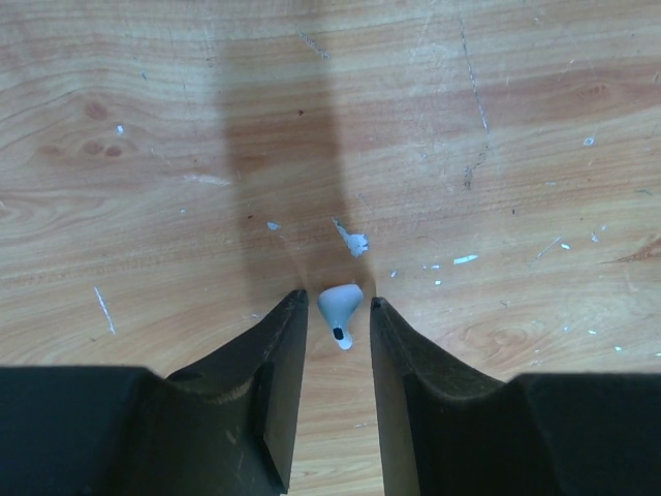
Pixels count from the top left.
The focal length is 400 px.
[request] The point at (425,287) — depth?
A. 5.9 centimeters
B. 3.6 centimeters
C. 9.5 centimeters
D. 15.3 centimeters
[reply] D. 15.3 centimeters
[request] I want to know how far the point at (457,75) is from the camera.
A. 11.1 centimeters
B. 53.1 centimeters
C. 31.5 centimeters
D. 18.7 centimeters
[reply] A. 11.1 centimeters
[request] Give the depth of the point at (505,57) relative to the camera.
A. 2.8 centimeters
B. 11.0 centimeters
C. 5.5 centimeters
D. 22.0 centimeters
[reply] B. 11.0 centimeters
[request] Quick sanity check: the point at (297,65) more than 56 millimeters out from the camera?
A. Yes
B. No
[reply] A. Yes
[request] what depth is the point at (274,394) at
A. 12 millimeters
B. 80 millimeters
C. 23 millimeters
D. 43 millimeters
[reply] B. 80 millimeters
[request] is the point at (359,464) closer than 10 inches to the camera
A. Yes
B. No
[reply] A. Yes
